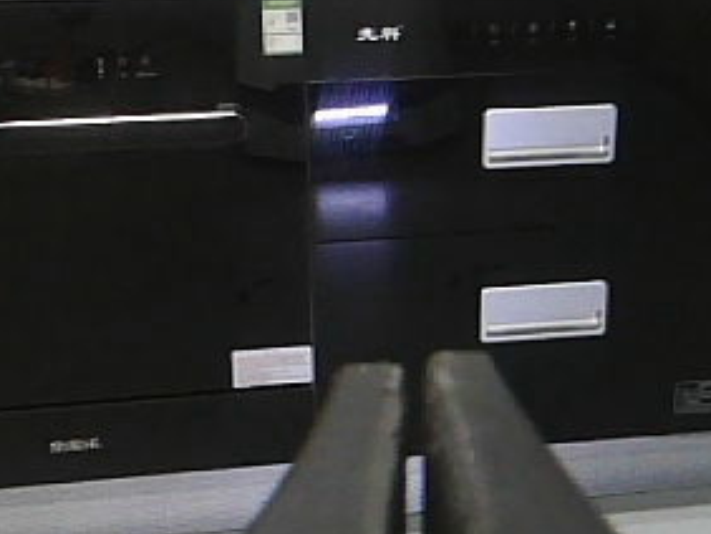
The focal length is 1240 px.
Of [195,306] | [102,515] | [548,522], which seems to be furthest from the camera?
[102,515]

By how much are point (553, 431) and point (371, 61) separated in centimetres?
57.2

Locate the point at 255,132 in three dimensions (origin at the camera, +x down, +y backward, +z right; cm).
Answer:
(-15.8, -145.6, -11.7)

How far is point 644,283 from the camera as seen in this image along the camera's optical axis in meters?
1.60

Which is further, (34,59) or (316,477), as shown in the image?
(34,59)

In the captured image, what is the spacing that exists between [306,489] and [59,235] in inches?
56.24

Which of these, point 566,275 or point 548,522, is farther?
point 566,275

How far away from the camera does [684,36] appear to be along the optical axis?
1.46 m

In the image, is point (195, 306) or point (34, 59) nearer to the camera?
point (34, 59)

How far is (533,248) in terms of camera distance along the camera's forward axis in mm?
1562

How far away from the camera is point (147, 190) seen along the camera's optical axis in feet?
4.82

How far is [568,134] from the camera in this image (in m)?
1.50

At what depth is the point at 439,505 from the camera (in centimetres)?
10.3

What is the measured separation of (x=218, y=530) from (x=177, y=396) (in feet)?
0.68

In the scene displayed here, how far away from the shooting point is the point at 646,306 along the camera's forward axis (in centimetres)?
161.5

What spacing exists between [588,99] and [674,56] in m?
0.12

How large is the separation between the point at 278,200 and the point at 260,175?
0.04m

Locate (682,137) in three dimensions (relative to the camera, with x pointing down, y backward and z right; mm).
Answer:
(-159, -1519, 403)

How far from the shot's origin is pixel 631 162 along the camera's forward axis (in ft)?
5.01

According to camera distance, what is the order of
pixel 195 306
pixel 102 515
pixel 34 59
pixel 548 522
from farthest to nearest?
pixel 102 515 → pixel 195 306 → pixel 34 59 → pixel 548 522

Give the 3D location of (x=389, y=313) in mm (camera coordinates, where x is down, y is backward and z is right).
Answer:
(58, -1578, 43)

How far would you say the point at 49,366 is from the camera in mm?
1552

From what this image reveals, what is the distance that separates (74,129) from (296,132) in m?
0.25
